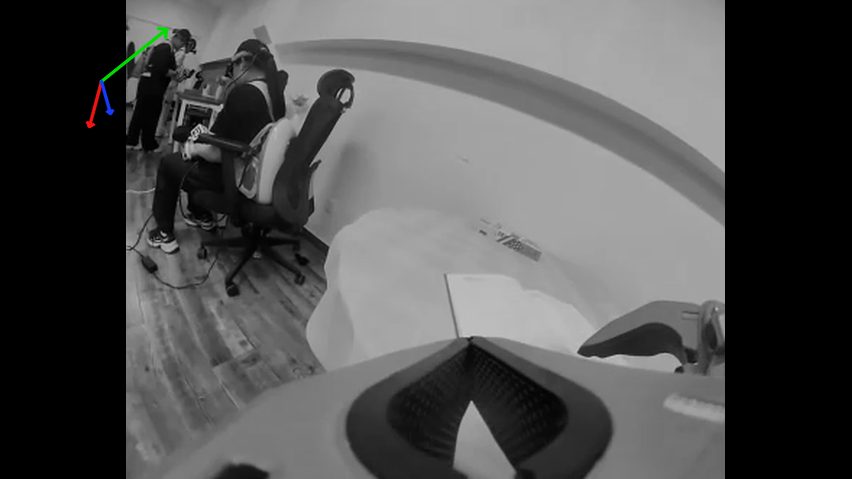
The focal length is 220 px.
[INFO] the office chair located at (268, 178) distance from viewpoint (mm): 922
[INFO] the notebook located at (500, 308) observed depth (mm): 295
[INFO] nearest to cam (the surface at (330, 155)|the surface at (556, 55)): surface at (556, 55)
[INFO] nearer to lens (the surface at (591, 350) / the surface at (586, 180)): surface at (591, 350)
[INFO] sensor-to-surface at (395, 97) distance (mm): 1203
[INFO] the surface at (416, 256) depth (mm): 378
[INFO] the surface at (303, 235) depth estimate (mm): 1693
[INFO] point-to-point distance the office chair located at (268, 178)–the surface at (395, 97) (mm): 848
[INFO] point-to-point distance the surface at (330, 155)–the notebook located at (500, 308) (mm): 1589
